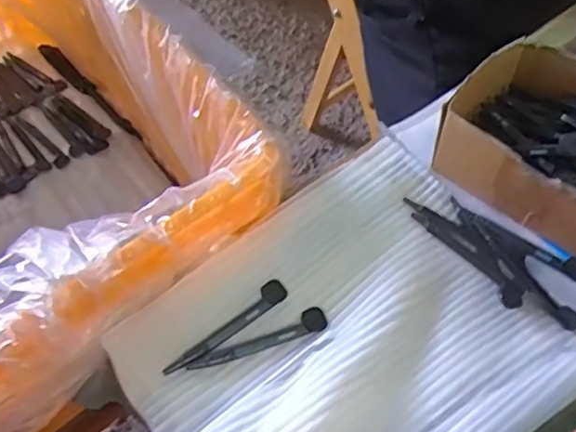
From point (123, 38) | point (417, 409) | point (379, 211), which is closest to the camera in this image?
point (417, 409)

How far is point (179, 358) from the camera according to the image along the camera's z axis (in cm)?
40.5

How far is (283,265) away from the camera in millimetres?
445

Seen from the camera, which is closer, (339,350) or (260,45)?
(339,350)

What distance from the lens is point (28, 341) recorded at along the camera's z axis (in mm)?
384

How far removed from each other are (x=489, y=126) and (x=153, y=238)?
275 mm

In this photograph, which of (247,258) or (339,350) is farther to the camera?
(247,258)

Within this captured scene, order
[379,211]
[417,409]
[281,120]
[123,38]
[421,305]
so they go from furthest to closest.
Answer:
1. [281,120]
2. [123,38]
3. [379,211]
4. [421,305]
5. [417,409]

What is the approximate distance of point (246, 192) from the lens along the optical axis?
455mm

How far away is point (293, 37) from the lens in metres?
1.30

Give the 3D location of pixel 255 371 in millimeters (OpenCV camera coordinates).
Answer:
(-21, 100, 403)

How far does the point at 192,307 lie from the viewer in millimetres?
423

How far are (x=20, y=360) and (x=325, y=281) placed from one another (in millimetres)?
203

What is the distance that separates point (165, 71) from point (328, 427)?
0.32 m

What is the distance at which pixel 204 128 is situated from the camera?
0.50 metres

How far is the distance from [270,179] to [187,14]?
25.4 centimetres

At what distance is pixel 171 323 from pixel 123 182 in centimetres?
33.2

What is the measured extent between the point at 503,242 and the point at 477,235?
0.062 ft

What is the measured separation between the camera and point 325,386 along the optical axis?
0.38m

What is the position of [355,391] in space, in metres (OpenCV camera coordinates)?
(0.041, 0.107, 0.378)

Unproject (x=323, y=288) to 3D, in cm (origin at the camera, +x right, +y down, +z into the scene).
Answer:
(2.6, 5.1, 44.1)

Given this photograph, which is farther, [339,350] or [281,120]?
[281,120]

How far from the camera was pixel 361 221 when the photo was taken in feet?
1.53
